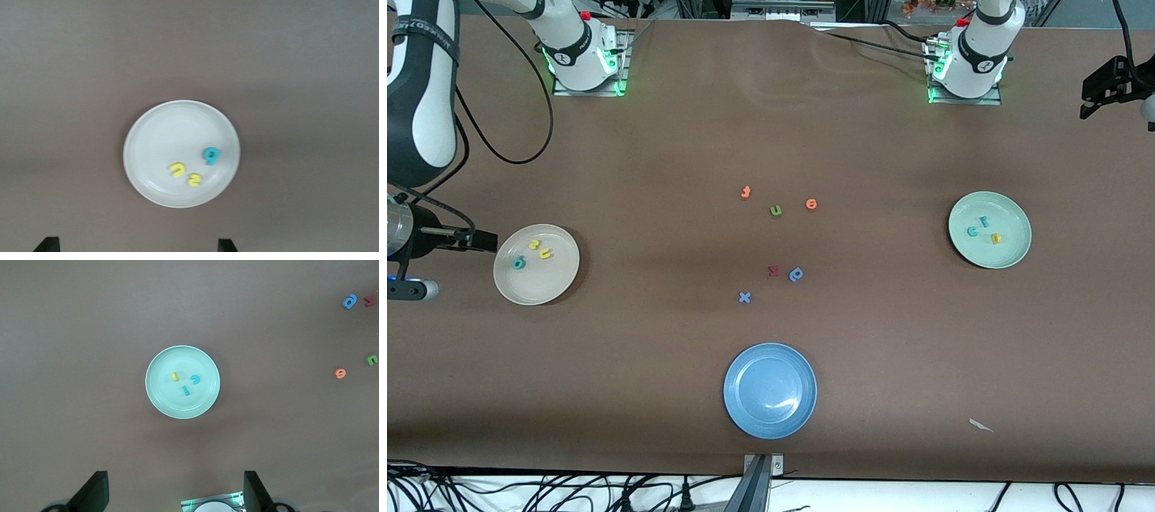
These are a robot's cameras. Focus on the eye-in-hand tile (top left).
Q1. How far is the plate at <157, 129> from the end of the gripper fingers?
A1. 0.313 m

